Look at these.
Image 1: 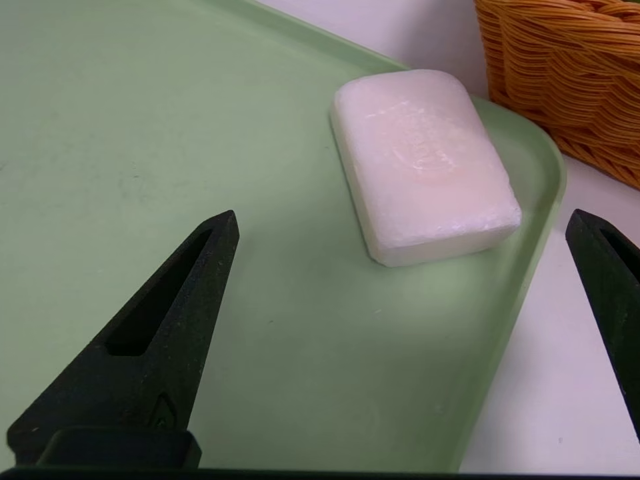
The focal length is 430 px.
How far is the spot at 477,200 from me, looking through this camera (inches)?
6.2 in.

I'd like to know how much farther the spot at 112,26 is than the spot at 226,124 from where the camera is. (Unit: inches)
1.3 in.

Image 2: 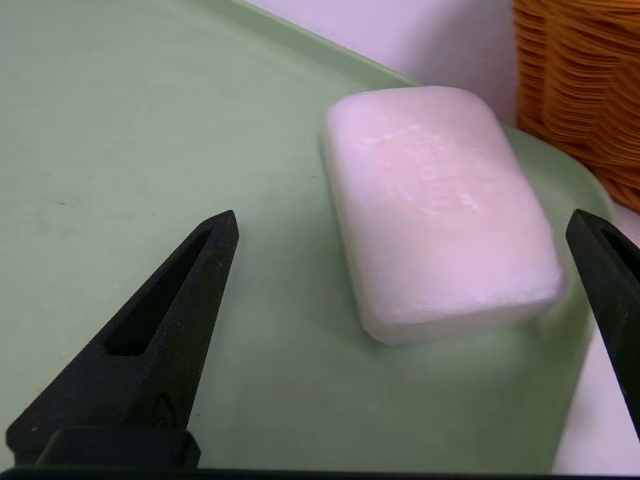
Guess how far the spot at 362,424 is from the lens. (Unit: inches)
4.7 in.

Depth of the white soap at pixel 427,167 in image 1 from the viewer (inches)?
6.5 in.

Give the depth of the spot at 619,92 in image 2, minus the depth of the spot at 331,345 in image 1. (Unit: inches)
-1.8 in.

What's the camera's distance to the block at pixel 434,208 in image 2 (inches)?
4.8 in.

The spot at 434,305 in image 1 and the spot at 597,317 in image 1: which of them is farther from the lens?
The spot at 434,305 in image 1.

